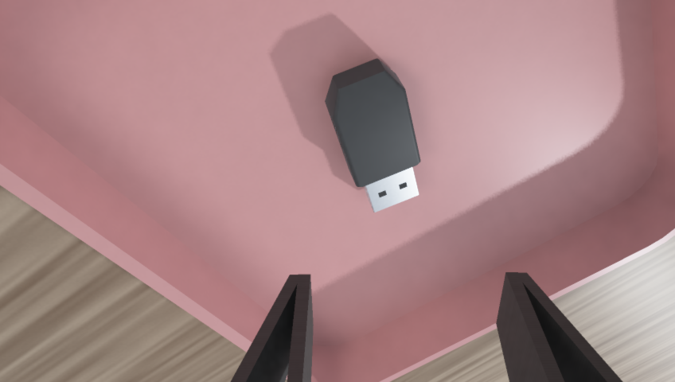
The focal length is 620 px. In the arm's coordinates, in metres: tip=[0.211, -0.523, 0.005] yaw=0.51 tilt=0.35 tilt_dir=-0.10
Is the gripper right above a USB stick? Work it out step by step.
USB stick: pixel (375, 132)
Spot straight below the gripper: (329, 126)
Offset right in the image ≈ 0.008 m
Offset up in the image ≈ 0.002 m
Image right, in the arm's axes = (cos(yaw), sin(yaw)) = (cos(0.51), sin(0.51)) = (0.873, 0.488)
Image up, in the arm's axes = (-sin(yaw), cos(yaw)) = (-0.488, 0.873)
Move = offset right × image right + offset up × image up = 0.008 × (0.873, 0.488) + 0.002 × (-0.488, 0.873) = (0.006, 0.006) m
New position = tip + move = (0.211, -0.523) + (0.006, 0.006) = (0.217, -0.517) m
Length of the move = √(0.006² + 0.006²) = 0.008 m
Lined up (within 0.02 m)? 0.008 < 0.02, so yes
